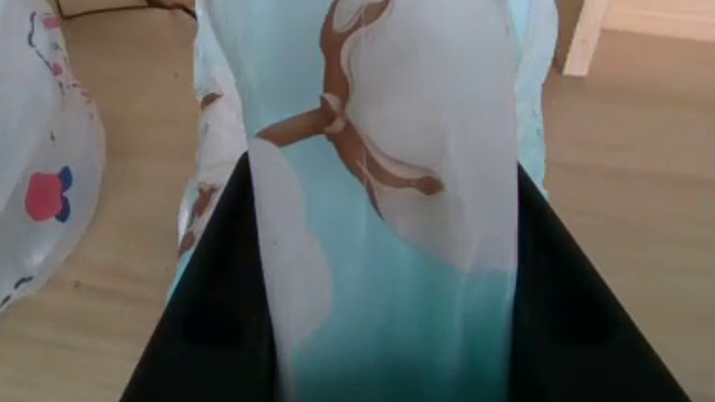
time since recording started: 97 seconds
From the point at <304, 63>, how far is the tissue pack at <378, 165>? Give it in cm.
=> Looks like 1.7 centimeters.
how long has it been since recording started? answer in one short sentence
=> it's been 97 seconds since recording started.
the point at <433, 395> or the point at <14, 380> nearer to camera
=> Going with the point at <433, 395>.
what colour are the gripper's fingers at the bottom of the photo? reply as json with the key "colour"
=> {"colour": "black"}
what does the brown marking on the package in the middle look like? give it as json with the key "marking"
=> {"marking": "a tree branch"}
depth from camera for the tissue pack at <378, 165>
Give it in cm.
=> Maybe 7.9 centimeters.
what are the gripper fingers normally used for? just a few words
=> grasping and holding things
